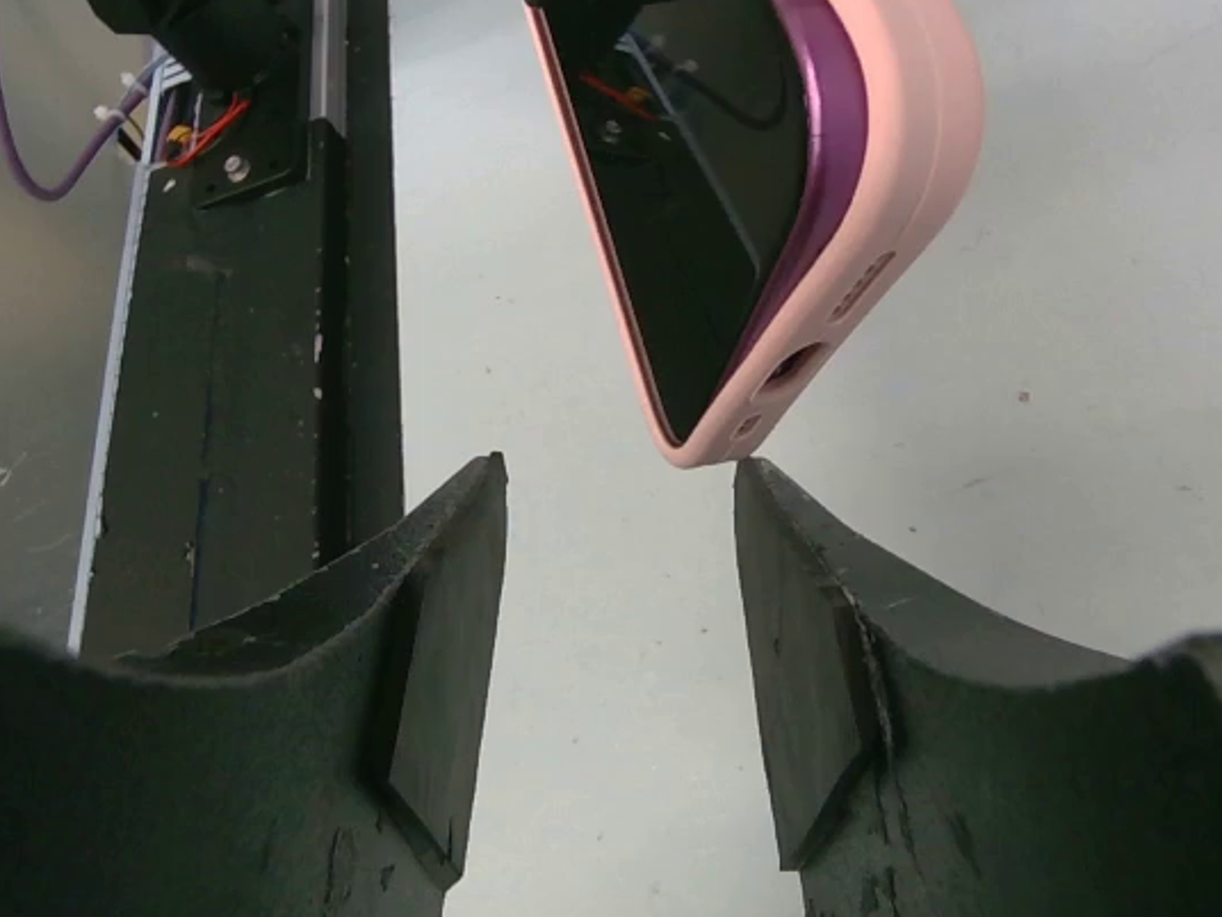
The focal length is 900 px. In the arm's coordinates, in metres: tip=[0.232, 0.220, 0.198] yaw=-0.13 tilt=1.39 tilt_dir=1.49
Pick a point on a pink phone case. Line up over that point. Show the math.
Pink phone case: pixel (897, 14)
Spot straight below the gripper: (769, 667)
Error right in the image ≈ 0.047 m
Error up in the image ≈ 0.007 m
Image right, in the arm's axes = (cos(yaw), sin(yaw)) = (cos(-0.13), sin(-0.13)) = (0.992, -0.130)
Image up, in the arm's axes = (-sin(yaw), cos(yaw)) = (0.130, 0.992)
Move = error right × image right + error up × image up = 0.047 × (0.992, -0.130) + 0.007 × (0.130, 0.992) = (0.048, 0.001) m
New position = tip + move = (0.232, 0.220) + (0.048, 0.001) = (0.280, 0.221) m
Length of the move = √(0.048² + 0.001²) = 0.048 m
Lined up before moving (within 0.02 m)? 0.048 ≥ 0.02, so no
